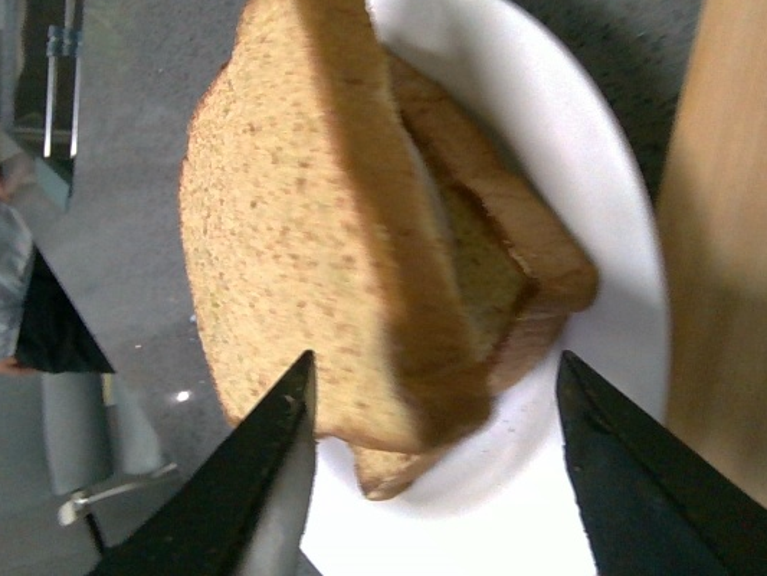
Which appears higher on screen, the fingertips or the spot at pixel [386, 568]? the fingertips
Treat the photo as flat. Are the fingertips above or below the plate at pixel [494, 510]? above
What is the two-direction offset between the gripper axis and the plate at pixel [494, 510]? right by 2.2 cm and down by 6.3 cm
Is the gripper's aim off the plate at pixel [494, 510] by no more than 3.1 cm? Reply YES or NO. NO
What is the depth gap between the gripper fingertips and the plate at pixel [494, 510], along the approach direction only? roughly 1.5 cm
